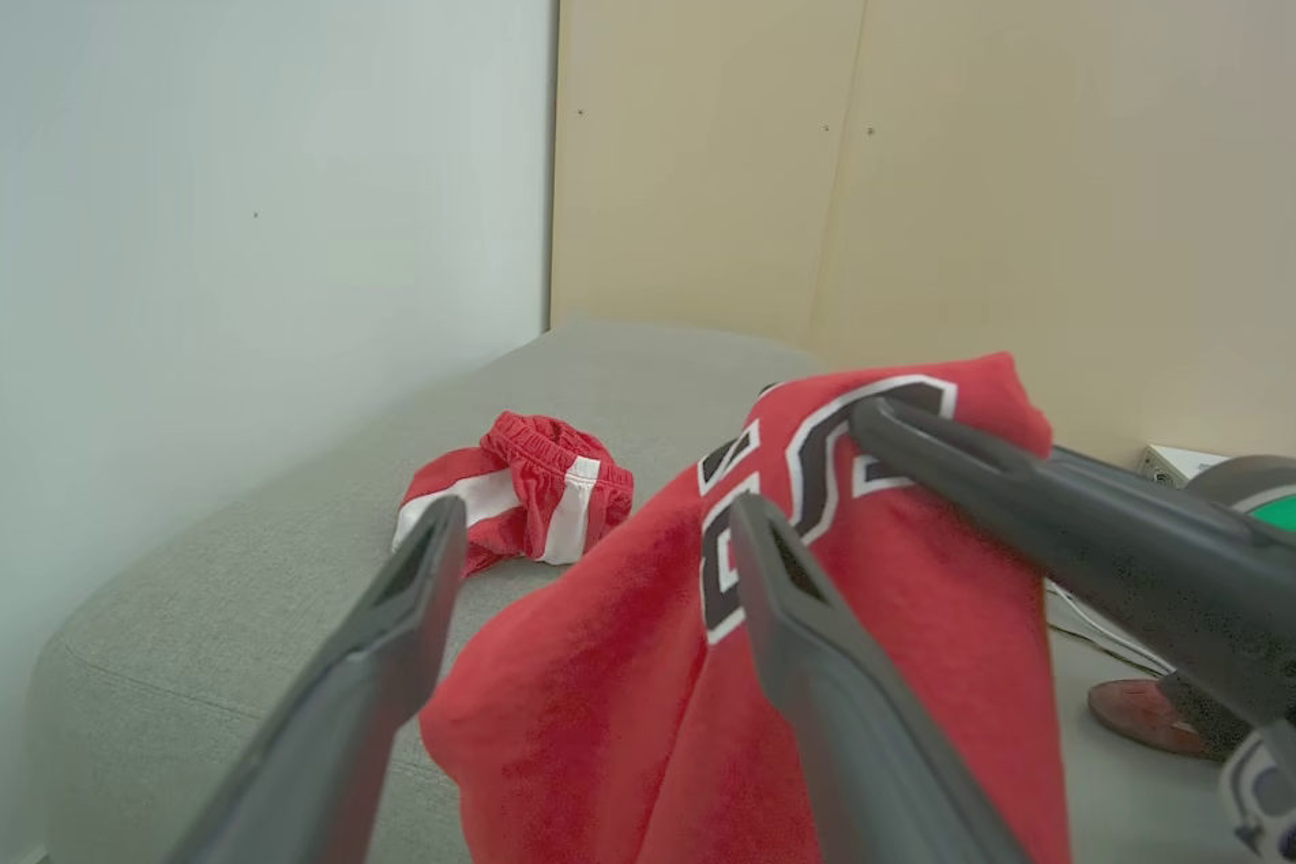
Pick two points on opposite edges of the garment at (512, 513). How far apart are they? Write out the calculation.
Physical span ≈ 10.5 cm
Edge pixels: (489, 565), (555, 419)
Apparent span = sqrt((555 - 489)^2 + (565 - 419)^2) = 160 px
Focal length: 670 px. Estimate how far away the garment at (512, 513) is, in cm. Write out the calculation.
Depth = focal length * physical span / apparent span = 670 * 10.5 / 160 = 44.0 cm
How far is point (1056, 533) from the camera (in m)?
0.128
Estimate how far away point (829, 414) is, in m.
0.149
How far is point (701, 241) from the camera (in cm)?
141.9
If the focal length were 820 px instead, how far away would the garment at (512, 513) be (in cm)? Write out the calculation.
Depth = focal length * physical span / apparent span = 820 * 10.5 / 160 = 53.8 cm
